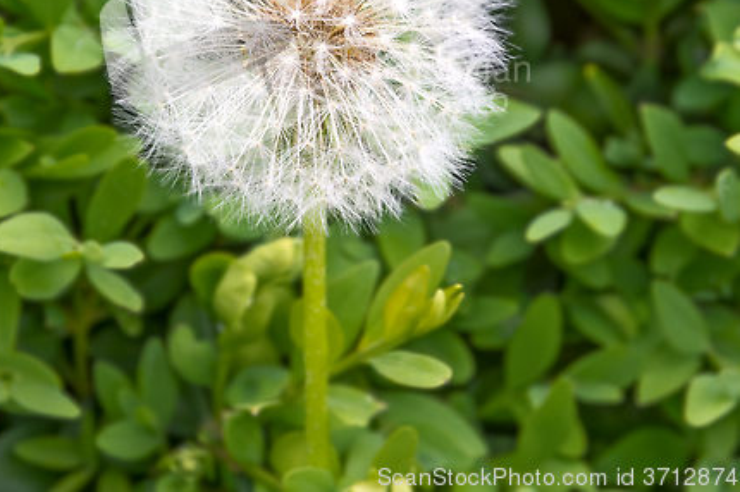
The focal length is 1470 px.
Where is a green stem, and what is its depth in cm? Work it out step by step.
Pixel: (315, 341)
Endpoints: (314, 214), (317, 467)
Size in the image = sqrt((317 - 314)**2 + (467 - 214)**2) = 253 px
Actual size ~ 3.3 cm
Distance from the camera = focal length * actual size / size in the image = 1470 * 3.3 / 253 = 19.2 cm
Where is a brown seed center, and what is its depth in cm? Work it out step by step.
Pixel: (315, 36)
Endpoints: (245, 42), (377, 36)
Size in the image = sqrt((377 - 245)**2 + (42 - 36)**2) = 132 px
Actual size ~ 1.7 cm
Distance from the camera = focal length * actual size / size in the image = 1470 * 1.7 / 132 = 18.9 cm
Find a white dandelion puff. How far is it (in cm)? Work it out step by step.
Pixel: (305, 42)
Endpoints: (105, 31), (501, 52)
Size in the image = sqrt((501 - 105)**2 + (52 - 31)**2) = 397 px
Actual size ~ 5.1 cm
Distance from the camera = focal length * actual size / size in the image = 1470 * 5.1 / 397 = 18.9 cm
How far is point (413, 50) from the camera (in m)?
0.190
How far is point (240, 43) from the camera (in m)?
0.191
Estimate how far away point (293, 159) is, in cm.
18.3
